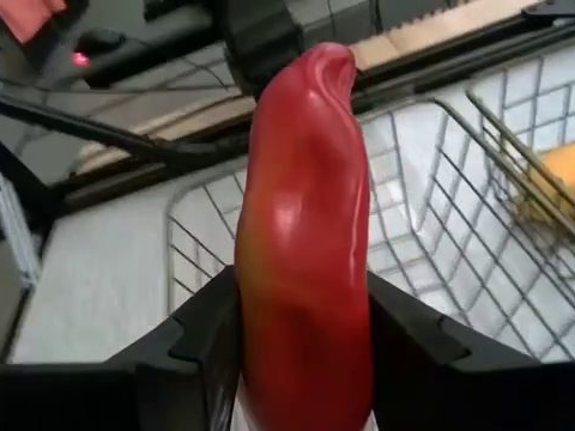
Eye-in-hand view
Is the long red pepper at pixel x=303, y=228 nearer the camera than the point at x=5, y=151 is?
Yes.

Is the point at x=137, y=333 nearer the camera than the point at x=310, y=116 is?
No.

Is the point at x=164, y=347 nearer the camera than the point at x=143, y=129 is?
Yes.

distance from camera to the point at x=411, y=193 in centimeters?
40.9 centimeters.

